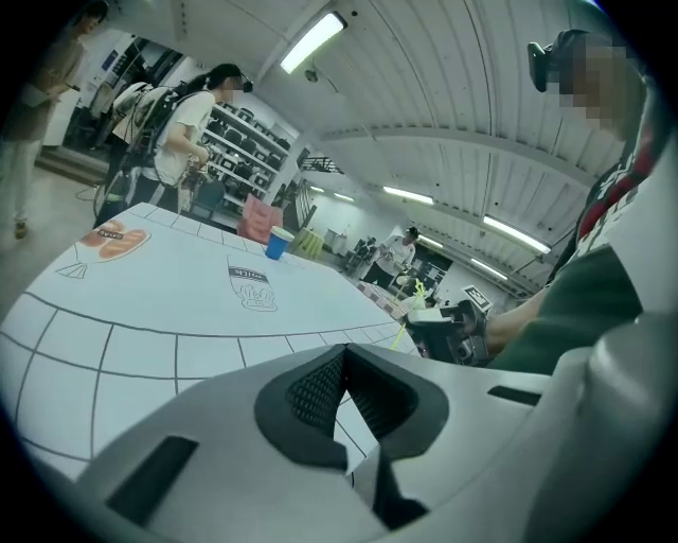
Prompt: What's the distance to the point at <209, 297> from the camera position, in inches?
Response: roughly 7.6 in

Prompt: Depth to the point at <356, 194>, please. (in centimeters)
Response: roughly 464.0 cm

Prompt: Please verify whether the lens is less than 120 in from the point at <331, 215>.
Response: no

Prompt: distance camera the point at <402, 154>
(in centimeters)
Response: roughly 248.8 cm

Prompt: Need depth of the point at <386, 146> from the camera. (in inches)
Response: roughly 99.4 in

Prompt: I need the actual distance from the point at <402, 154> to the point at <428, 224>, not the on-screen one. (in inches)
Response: roughly 107.2 in

